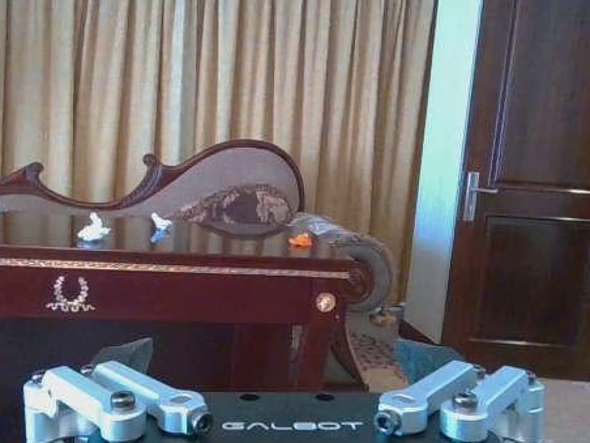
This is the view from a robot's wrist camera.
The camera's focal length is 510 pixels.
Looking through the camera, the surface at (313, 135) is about 10.8 ft away.
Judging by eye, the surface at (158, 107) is 10.0 ft from the camera.
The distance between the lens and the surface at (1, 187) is 7.9 ft.
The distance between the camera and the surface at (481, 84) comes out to 8.2 ft.
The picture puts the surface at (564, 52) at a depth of 8.2 ft.
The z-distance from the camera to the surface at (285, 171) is 8.9 ft.
